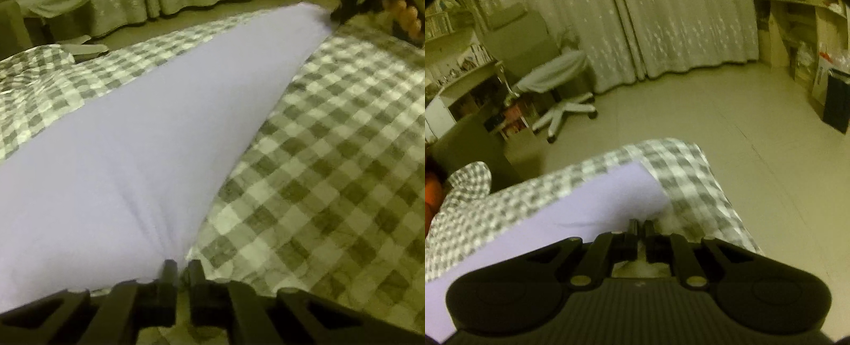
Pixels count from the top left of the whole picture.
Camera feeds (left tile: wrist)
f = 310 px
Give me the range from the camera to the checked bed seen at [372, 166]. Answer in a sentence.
The checked bed seen at [372, 166] sits 22.2 cm from the camera.
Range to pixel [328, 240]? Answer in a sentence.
The distance between the lens and pixel [328, 240] is 18.2 cm.
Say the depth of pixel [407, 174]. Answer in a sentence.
The z-distance from the camera to pixel [407, 174] is 21.4 cm.
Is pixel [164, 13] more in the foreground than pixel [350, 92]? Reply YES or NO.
NO.
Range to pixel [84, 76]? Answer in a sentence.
The range from the camera to pixel [84, 76] is 37.4 cm.
